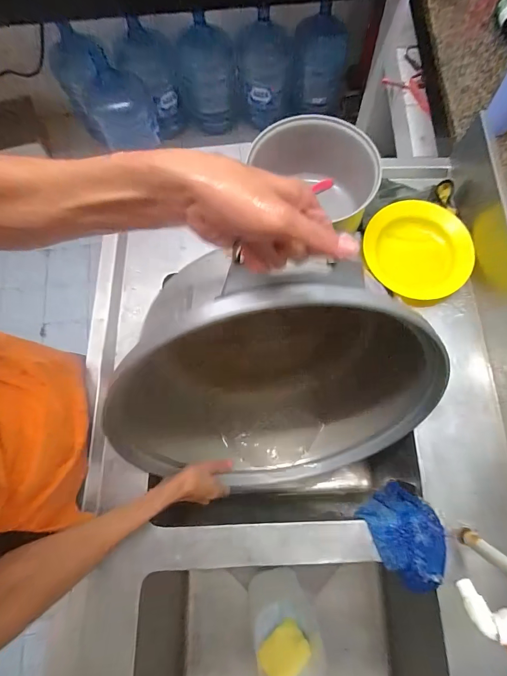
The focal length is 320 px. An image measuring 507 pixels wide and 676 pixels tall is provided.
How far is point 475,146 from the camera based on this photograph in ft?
2.225

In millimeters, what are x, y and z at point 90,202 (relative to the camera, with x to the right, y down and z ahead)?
(-125, -104, 272)

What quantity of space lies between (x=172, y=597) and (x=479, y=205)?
3.404 feet

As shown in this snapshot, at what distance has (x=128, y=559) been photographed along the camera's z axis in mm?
497

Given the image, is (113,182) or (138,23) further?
(138,23)

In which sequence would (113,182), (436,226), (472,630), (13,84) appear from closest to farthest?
1. (113,182)
2. (472,630)
3. (436,226)
4. (13,84)

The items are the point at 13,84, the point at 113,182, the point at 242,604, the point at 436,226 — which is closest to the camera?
the point at 113,182

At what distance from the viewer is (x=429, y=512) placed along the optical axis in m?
0.480

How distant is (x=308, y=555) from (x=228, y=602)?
38.9cm

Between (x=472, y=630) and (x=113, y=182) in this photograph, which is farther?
(x=472, y=630)

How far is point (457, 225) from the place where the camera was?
0.619m

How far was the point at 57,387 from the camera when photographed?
0.488 meters

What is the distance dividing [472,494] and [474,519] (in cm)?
3.8

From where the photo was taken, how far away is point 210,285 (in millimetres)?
369

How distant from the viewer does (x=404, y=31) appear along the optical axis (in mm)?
1149

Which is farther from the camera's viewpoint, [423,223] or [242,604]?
[242,604]

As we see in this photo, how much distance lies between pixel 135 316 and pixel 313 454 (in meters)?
0.443

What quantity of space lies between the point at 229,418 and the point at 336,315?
305mm

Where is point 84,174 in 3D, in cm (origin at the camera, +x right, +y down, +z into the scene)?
(-12.7, -12.3, 26.7)

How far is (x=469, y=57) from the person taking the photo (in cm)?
81.6

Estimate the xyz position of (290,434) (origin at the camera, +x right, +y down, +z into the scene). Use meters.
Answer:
(0.081, 0.204, 0.656)

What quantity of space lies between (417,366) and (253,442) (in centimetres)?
35.1

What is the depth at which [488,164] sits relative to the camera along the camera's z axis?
662 mm
